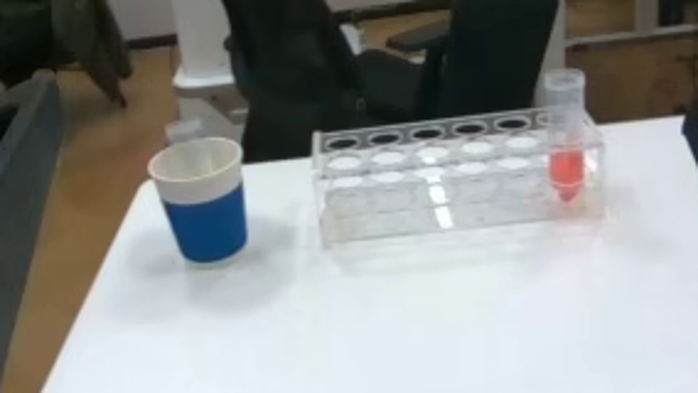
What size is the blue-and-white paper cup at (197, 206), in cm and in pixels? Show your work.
True size ≈ 10.2 cm
Opposite edges: (194, 141), (201, 261)
Apparent size = √((201 - 194)² + (261 - 141)²) = 120 px
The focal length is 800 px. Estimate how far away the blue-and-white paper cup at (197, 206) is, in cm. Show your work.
Distance from the camera = focal length · true size / apparent size = 800 · 10.2 / 120 = 68.0 cm
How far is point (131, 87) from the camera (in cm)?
321.7
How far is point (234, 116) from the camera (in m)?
2.353
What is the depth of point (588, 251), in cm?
61.8
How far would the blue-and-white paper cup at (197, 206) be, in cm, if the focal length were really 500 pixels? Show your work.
Distance from the camera = focal length · true size / apparent size = 500 · 10.2 / 120 = 42.5 cm
